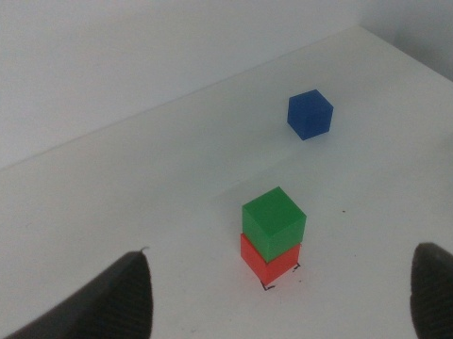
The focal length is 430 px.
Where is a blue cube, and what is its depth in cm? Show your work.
Position in the image: (310, 107)
Endpoints: (287, 121), (332, 106)
Apparent span = sqrt((332 - 287)**2 + (121 - 106)**2) = 47 px
Real span ~ 7.6 cm
Depth = focal length * real span / apparent span = 430 * 7.6 / 47 = 69.5 cm
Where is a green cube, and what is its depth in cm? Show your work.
Position in the image: (274, 217)
Endpoints: (258, 198), (289, 248)
Apparent span = sqrt((289 - 258)**2 + (248 - 198)**2) = 59 px
Real span ~ 6.5 cm
Depth = focal length * real span / apparent span = 430 * 6.5 / 59 = 47.4 cm
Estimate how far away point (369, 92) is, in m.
0.720
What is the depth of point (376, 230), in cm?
55.1
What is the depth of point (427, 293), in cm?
10.6
